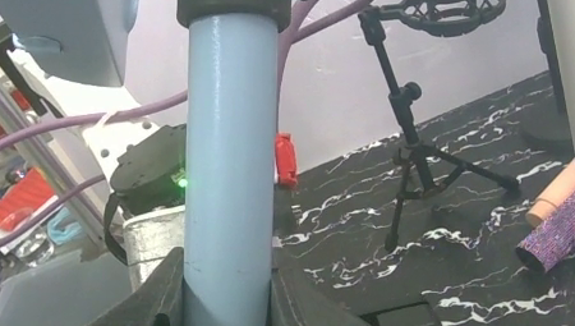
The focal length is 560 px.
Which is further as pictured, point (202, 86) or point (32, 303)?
point (32, 303)

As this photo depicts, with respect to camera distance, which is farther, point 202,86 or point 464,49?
point 464,49

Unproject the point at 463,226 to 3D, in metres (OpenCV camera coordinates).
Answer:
(0.203, 0.075, 0.664)

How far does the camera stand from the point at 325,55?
87.2 centimetres

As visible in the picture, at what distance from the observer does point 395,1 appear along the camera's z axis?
840mm

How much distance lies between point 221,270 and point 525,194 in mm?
624

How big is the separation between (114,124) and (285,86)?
53.6 cm

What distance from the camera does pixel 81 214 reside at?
0.933 metres

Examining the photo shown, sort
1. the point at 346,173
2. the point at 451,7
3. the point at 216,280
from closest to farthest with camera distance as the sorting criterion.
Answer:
1. the point at 216,280
2. the point at 451,7
3. the point at 346,173

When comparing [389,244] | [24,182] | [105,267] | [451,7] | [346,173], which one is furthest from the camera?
[24,182]

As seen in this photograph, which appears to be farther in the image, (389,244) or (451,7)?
(389,244)

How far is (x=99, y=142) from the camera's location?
37.3 cm

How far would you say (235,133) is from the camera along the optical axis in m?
0.116

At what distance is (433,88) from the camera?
91.2 centimetres

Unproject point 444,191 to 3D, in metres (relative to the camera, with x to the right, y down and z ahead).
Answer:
(0.191, 0.036, 0.705)

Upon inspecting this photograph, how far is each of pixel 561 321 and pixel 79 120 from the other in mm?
452

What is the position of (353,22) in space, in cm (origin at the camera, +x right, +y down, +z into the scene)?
(9.6, -21.0, 85.1)

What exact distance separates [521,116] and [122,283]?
642 millimetres

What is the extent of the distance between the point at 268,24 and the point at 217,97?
20mm

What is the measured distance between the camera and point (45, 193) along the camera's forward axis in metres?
1.173

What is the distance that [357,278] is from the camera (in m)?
0.666

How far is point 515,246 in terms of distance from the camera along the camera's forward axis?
610 mm

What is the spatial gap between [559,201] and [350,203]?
270 mm
